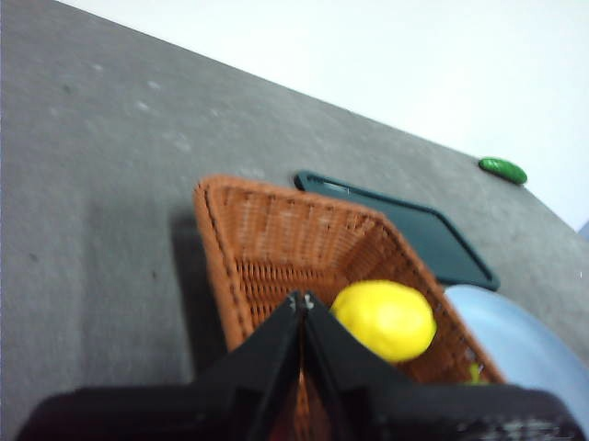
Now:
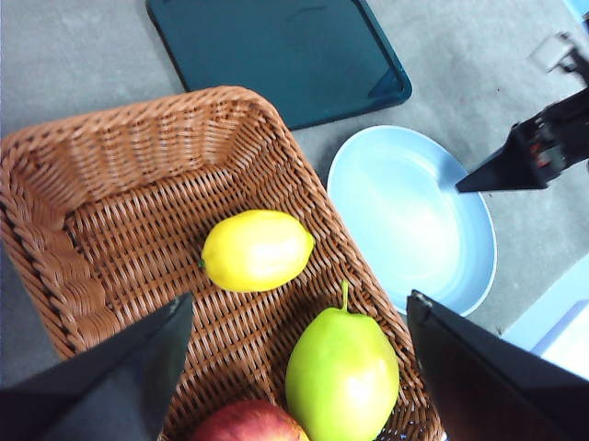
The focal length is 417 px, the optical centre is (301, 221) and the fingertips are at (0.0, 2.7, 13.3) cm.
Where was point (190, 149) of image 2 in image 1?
[322, 243]
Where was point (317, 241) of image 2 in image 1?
[438, 333]
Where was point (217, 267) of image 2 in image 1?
[349, 311]
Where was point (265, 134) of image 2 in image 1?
[387, 244]
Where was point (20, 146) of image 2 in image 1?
[218, 180]
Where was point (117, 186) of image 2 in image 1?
[261, 252]
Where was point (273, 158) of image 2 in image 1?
[393, 264]
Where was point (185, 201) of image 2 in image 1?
[311, 284]
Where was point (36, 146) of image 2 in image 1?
[228, 184]
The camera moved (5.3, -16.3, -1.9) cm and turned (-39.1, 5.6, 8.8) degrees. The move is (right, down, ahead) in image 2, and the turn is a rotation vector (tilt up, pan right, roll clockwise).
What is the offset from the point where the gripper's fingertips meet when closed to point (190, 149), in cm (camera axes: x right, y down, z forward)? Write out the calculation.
In image 1: (322, 243)
Lens distortion: small
With the camera's turn undone = (322, 243) rotated by (39.1, -5.6, -8.8) degrees = (257, -83)
Parallax in y = -83 - 149 = -232 px
Pixels from centre = -83 - 221 = -304 px
Depth = (focal length × move down - pixels from centre × move ahead) / parallax = (417 × (-16.3) - (-304) × (-1.9)) / (-232) = (-6797.1 - 577.6) / (-232) = -7374.7 / (-232) = 31.8 cm
Right of the camera = (x - centre x) × depth / focal length = (190 - 301) × 31.8 / 417 = -8.5 cm
Down from the camera = (y - centre y) × depth / focal length = (149 - 221) × 31.8 / 417 = -5.5 cm
Offset = (right, down, depth) - fingertips = (-8.5, -5.5, 31.8) - (0.0, 2.7, 13.3) = (-8.5, -8.2, 18.5) cm
Between the fingers? no
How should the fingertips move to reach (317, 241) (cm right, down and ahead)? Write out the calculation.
In image 1: (438, 333)
Lens distortion: small
With the camera's turn undone = (438, 333) rotated by (39.1, -5.6, -8.8) degrees = (394, 15)
Parallax in y = 15 - 241 = -226 px
Pixels from centre = 15 - 221 = -206 px
Depth = (focal length × move down - pixels from centre × move ahead) / parallax = (417 × (-16.3) - (-206) × (-1.9)) / (-226) = (-6797.1 - 391.4) / (-226) = -7188.5 / (-226) = 31.8 cm
Right of the camera = (x - centre x) × depth / focal length = (317 - 301) × 31.8 / 417 = 1.2 cm
Down from the camera = (y - centre y) × depth / focal length = (241 - 221) × 31.8 / 417 = 1.5 cm
Offset = (right, down, depth) - fingertips = (1.2, 1.5, 31.8) - (0.0, 2.7, 13.3) = (1.2, -1.2, 18.5) cm
Between the fingers? no
